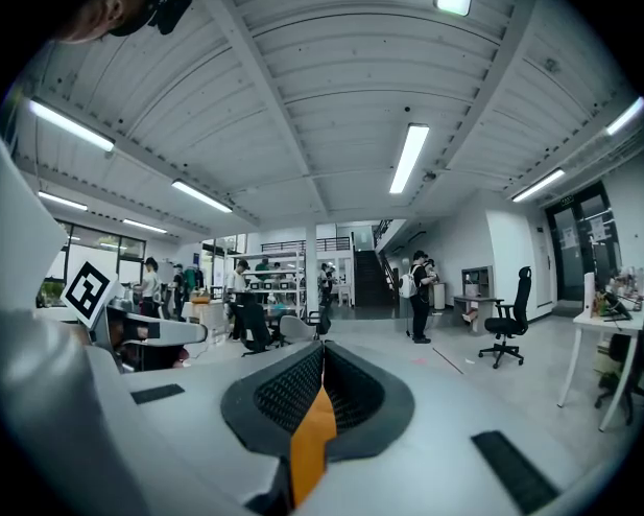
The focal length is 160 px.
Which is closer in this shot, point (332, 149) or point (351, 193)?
point (332, 149)

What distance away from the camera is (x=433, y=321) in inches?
116.60

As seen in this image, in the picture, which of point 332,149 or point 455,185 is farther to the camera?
point 455,185

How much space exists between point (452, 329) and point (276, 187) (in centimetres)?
456.3

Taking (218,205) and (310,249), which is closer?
(218,205)

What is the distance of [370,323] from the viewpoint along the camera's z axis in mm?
3313

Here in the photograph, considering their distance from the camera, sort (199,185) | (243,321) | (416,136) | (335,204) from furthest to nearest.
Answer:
(335,204) > (199,185) > (243,321) > (416,136)

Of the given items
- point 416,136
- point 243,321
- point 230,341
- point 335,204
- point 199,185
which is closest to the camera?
point 416,136

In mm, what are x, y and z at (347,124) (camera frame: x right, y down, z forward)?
(277, -1511, 1473)

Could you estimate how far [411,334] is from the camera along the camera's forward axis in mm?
2769

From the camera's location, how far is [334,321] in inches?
138.34

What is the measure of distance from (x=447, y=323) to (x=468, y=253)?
64.93 inches

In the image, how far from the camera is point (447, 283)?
3.494 meters

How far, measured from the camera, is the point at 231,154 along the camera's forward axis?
5.764 feet

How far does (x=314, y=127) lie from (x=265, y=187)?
147.8 centimetres

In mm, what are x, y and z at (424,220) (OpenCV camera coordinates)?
(2912, -1076, 3971)

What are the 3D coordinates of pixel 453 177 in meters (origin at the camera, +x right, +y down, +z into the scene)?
(2.263, -1.421, 2.078)

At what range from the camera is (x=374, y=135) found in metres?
1.593

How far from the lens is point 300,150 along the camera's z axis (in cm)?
166.2

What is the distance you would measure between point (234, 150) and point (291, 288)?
266.1cm

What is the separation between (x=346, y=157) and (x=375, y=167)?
20.50 inches

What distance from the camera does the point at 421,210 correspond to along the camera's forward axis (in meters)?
3.300

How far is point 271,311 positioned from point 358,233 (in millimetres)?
3736
